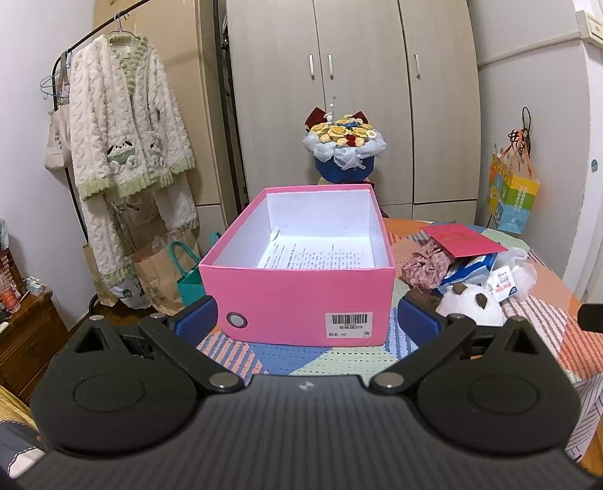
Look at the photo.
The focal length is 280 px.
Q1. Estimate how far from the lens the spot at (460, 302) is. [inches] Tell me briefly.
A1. The estimated depth of the spot at (460, 302) from the camera is 10.4 inches.

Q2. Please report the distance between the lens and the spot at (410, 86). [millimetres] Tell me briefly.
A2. The spot at (410, 86) lies at roughly 964 millimetres from the camera.

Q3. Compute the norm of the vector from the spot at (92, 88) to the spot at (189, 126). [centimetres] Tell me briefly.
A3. Between the spot at (92, 88) and the spot at (189, 126), the distance is 53.4 centimetres.

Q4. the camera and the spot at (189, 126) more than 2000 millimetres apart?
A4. no

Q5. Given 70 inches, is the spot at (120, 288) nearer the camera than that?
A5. yes

